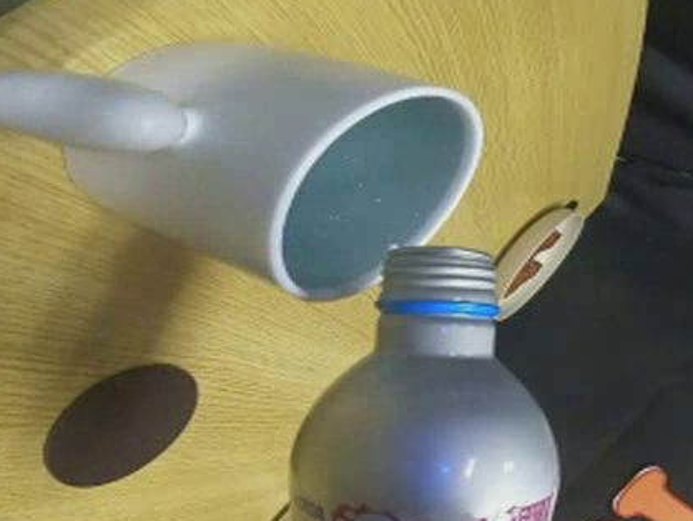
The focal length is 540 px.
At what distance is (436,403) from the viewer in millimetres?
102

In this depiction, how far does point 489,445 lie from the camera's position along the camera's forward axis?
96 millimetres

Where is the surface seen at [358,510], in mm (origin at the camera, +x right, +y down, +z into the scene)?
(2, 56, 95)

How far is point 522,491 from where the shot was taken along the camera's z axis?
3.74 inches

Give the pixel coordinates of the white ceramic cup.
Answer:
[248, 152]

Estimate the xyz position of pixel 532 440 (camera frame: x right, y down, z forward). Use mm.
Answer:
(40, 42, 102)

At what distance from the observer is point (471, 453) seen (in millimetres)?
95

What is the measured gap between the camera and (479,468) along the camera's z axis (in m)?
0.094

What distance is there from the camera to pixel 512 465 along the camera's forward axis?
0.096 m

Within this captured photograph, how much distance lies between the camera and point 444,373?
0.107 m

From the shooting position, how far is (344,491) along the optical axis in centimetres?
9.7
